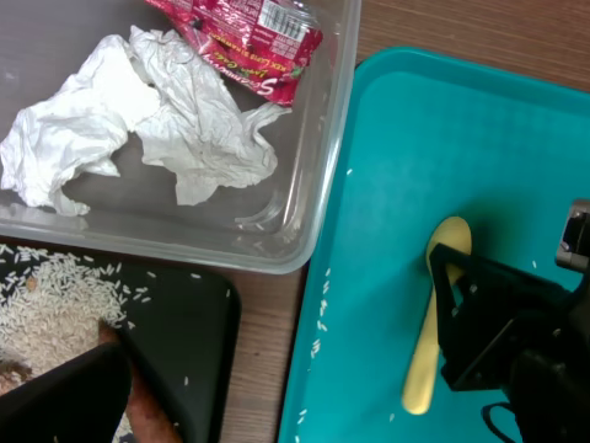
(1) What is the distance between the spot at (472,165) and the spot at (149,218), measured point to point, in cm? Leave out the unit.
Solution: 26.0
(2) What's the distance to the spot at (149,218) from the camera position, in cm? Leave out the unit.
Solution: 30.4
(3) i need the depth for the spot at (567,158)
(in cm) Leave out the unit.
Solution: 32.9
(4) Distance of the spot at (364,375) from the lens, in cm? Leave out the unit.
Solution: 32.1
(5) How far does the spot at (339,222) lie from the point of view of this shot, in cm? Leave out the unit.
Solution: 31.7
